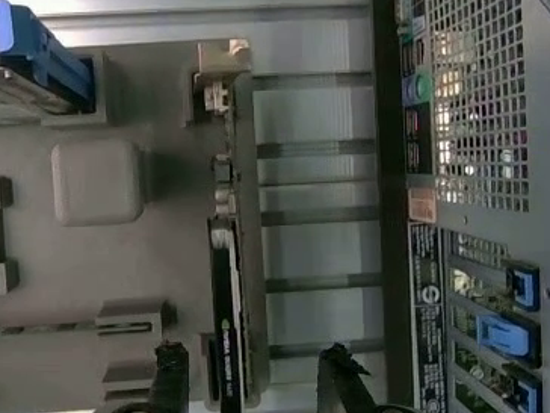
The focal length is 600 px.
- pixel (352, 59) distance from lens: 35.2 cm.
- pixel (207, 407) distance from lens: 31.8 cm.
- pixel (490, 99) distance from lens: 24.3 cm.
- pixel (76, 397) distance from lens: 33.8 cm.
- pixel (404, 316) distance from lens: 35.0 cm.
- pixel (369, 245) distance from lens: 36.1 cm.
